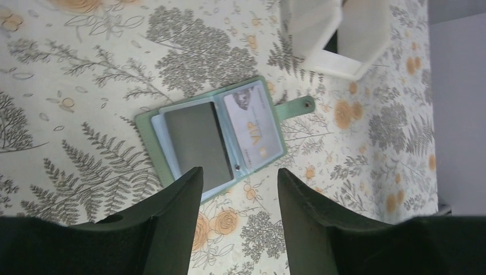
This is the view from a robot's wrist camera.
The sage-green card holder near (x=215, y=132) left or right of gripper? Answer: left
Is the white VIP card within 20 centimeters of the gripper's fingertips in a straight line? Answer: Yes
